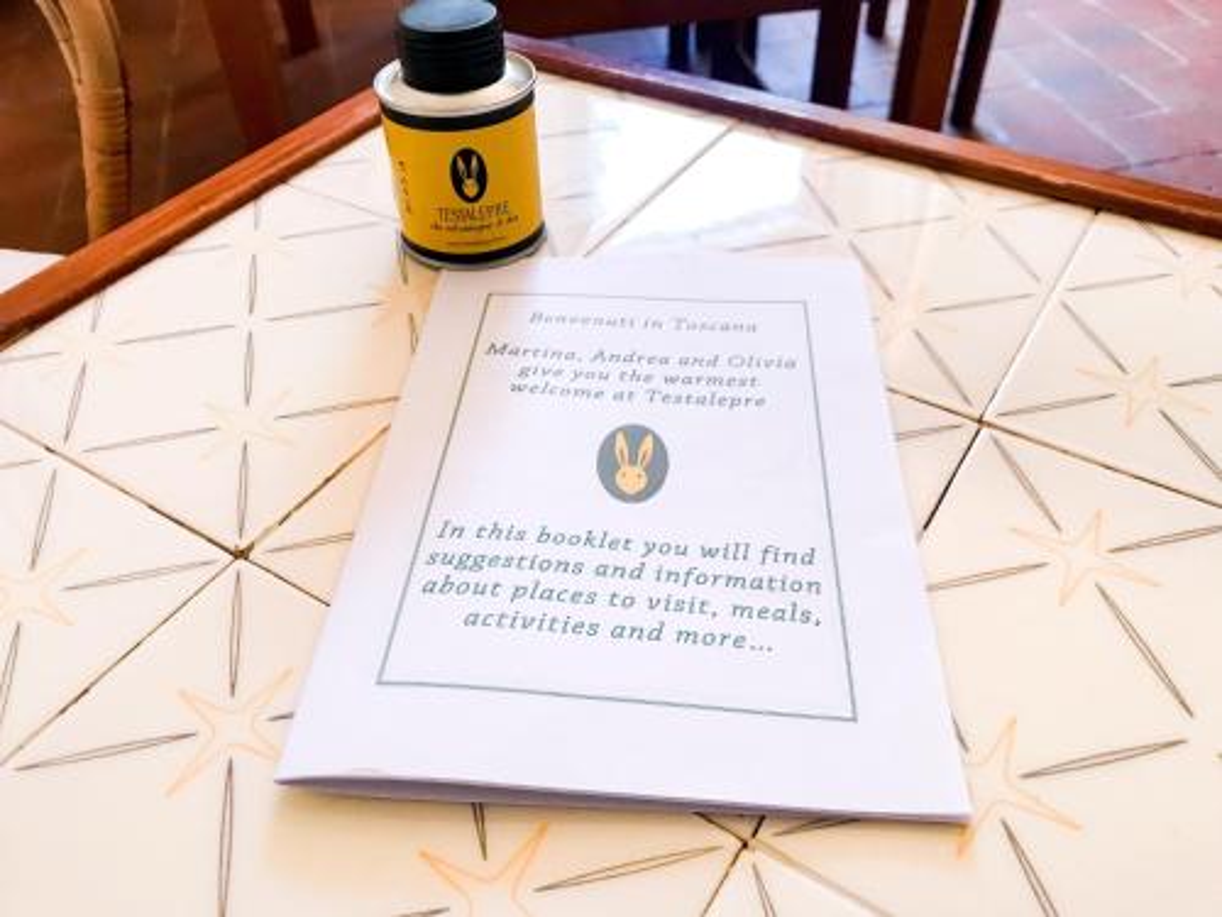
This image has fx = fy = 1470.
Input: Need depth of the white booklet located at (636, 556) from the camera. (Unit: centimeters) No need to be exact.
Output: Around 38 centimetres.
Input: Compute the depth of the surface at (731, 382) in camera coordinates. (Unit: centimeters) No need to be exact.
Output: Estimated at 43 centimetres.
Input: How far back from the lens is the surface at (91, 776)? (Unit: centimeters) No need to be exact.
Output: The surface at (91, 776) sits about 35 centimetres away.
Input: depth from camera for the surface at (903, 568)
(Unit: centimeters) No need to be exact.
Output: 38 centimetres or so.
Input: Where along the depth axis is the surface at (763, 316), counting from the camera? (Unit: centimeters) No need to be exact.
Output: I'd say 46 centimetres.
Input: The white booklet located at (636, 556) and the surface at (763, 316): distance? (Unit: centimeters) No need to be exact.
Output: That's roughly 11 centimetres.
